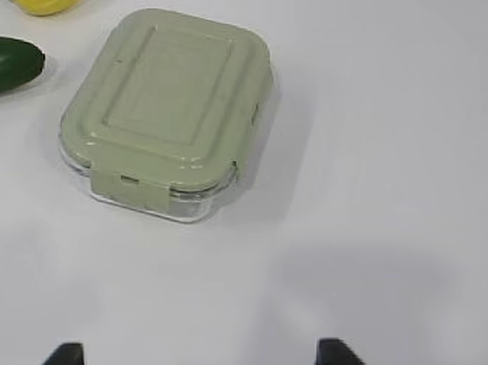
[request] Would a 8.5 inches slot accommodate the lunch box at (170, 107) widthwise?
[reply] yes
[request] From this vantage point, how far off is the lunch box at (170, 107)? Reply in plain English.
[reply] From the lens, the lunch box at (170, 107) is about 15 inches away.
